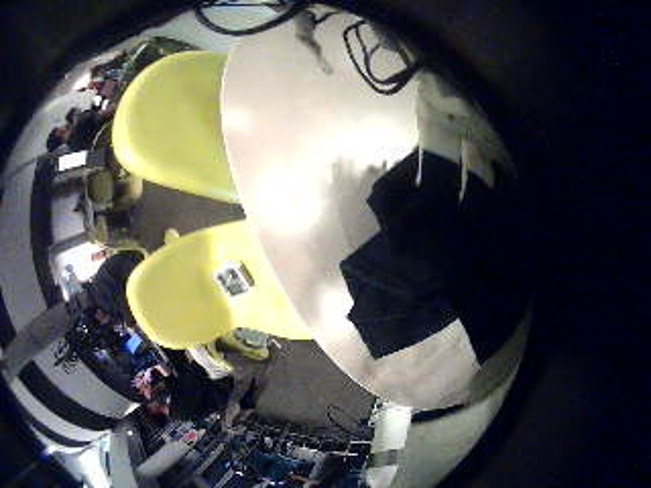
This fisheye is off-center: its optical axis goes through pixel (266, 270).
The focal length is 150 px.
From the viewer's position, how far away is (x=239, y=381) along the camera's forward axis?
39.01 inches

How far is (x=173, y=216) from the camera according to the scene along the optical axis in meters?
1.486

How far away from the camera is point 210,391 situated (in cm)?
92.7

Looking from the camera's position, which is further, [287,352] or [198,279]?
[287,352]

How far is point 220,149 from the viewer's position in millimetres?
276

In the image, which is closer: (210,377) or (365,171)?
(365,171)

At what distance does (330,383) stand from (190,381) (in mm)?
1328

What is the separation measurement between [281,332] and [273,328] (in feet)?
0.130

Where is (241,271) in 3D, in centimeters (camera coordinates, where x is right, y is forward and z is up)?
(-9.4, 59.7, -0.3)

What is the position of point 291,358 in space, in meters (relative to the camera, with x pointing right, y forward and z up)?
(0.266, 1.351, -0.867)

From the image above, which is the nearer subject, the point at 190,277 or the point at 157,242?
the point at 190,277

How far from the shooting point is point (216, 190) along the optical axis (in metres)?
0.287

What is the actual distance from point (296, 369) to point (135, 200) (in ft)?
9.931

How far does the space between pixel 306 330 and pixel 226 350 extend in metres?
1.140

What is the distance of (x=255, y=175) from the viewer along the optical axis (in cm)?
14.0

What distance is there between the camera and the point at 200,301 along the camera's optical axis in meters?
0.645

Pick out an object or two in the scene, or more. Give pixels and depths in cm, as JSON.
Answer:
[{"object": "pale round table", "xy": [306, 184], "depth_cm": 12.2}]

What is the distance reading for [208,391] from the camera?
36.31 inches
